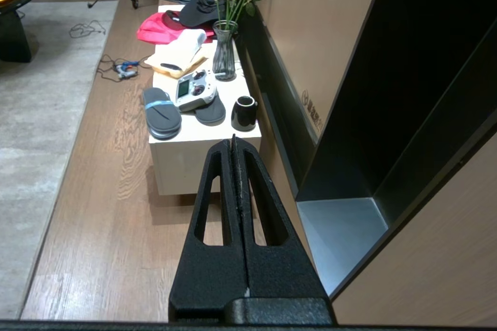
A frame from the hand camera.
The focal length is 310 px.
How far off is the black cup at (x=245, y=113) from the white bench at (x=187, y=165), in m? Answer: About 0.282 m.
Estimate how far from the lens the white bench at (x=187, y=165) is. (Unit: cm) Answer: It's about 111.1 cm away.
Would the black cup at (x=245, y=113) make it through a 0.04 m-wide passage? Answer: No
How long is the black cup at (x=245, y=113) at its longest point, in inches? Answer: Maybe 4.8 in.
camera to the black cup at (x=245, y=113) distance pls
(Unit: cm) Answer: The camera is 101.9 cm from the black cup at (x=245, y=113).
